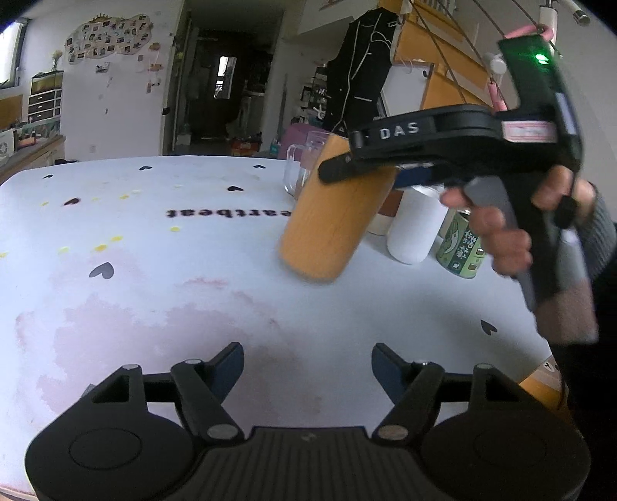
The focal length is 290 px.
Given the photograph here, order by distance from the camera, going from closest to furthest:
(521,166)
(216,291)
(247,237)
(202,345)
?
(521,166) → (202,345) → (216,291) → (247,237)

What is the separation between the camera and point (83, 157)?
2001 mm

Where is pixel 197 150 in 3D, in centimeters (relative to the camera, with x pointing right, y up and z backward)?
(-147.1, 173.3, -334.8)

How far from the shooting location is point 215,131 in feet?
12.57

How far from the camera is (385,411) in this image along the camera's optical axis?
189mm

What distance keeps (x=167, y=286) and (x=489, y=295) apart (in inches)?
16.43

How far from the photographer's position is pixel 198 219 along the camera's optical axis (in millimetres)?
358

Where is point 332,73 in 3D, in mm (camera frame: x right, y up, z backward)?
(121, 1018, -1141)

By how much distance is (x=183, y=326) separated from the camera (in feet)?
0.69

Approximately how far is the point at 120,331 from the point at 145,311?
0.098 ft

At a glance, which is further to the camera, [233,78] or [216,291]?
[233,78]

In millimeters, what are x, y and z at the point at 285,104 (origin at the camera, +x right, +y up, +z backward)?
(-210, 1671, -2345)

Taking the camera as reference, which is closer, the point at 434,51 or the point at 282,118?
the point at 434,51

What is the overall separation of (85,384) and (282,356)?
0.15 meters

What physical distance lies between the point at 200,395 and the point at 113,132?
303.0cm

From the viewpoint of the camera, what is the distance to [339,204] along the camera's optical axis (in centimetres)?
20.5

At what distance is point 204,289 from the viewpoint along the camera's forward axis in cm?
25.3

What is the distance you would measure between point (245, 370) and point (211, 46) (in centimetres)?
473.9

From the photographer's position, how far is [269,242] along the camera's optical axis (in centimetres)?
34.6

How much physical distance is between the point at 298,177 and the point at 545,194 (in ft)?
1.05

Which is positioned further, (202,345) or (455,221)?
(455,221)

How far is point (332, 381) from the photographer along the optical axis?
203 millimetres

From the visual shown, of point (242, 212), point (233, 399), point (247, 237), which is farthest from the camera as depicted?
point (242, 212)
